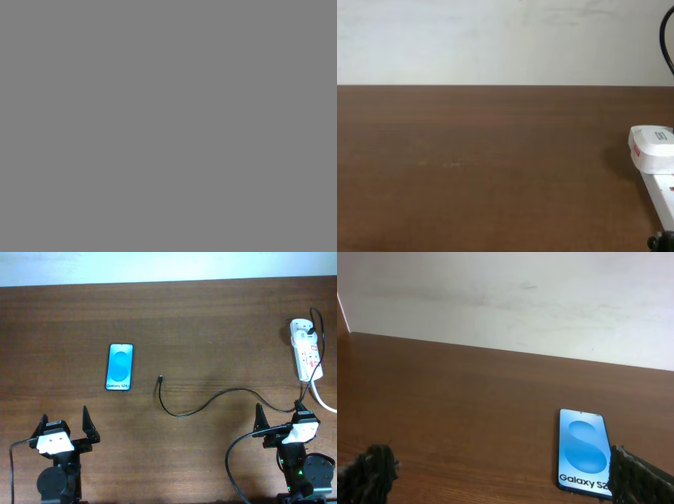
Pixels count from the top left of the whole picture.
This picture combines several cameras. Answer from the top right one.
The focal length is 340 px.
[request] Estimate how far point <623, 34> lies from point <364, 41> in the physical scene. I need it in mm.
[reply] Roughly 461 mm
[request] How far away from the viewer does point <434, 238> sit? I need it in mm.
[reply] Roughly 315 mm
[request] Tell me the distance between the camera and point <644, 1>. I need it in mm.
[reply] Roughly 547 mm
